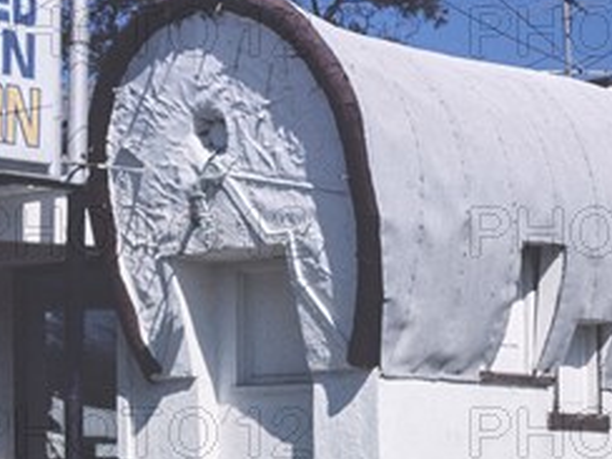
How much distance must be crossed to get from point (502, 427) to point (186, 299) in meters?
2.32

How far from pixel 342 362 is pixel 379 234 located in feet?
2.85

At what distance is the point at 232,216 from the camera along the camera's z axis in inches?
532

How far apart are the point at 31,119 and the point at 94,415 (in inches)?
117

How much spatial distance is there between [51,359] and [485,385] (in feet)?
11.4

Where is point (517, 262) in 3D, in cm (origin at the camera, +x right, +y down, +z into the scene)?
(143, 22, 1368)

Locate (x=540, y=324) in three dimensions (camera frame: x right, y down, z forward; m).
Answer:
(1.64, 0.67, 14.11)

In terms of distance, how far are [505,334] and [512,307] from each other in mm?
250

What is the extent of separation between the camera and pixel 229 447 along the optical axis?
1370 cm

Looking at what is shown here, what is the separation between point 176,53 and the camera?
1397 cm

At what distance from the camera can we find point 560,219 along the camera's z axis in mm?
14045

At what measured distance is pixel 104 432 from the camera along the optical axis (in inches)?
577

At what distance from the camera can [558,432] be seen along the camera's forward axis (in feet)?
46.3

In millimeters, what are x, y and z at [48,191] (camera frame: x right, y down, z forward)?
(-1627, -239, 12682)

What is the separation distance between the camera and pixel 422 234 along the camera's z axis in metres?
12.9

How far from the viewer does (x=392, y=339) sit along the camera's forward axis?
12.7m

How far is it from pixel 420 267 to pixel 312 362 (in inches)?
36.4

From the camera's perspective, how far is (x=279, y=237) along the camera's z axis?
13.2 m
